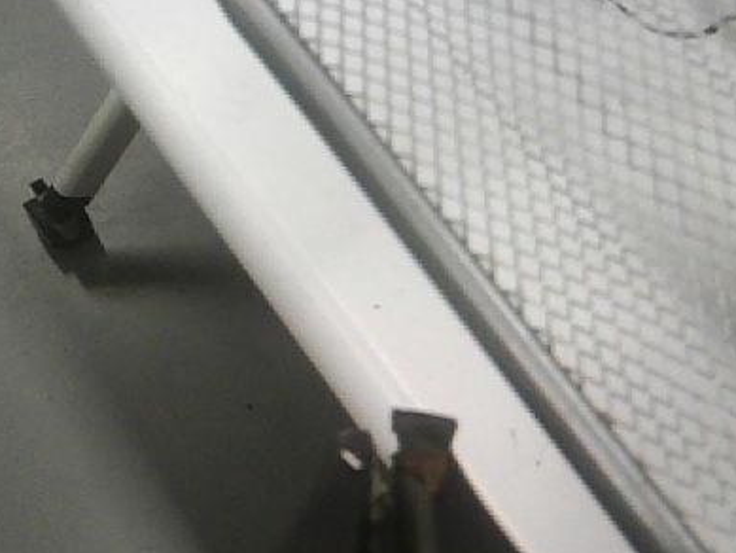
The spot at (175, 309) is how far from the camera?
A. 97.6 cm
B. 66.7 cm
A
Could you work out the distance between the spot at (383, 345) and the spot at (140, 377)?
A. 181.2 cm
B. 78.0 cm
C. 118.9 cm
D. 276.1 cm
B
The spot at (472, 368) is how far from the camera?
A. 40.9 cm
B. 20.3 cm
B
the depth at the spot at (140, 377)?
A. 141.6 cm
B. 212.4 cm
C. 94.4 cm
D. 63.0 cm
C
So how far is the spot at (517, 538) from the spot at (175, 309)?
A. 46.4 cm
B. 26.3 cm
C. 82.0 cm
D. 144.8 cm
C
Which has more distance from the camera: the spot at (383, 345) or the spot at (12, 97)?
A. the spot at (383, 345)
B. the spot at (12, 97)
B
